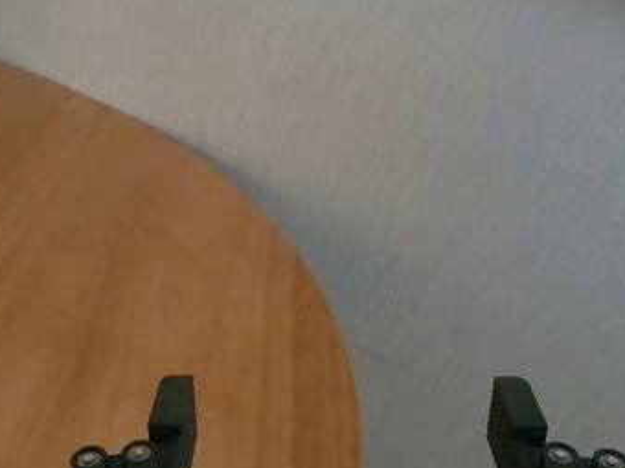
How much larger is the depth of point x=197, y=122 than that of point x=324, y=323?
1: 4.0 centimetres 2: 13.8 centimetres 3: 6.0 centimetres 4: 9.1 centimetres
2: 13.8 centimetres
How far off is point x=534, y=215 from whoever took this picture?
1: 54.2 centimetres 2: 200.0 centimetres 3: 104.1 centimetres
1: 54.2 centimetres
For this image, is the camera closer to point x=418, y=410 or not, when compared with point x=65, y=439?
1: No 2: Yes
1: No
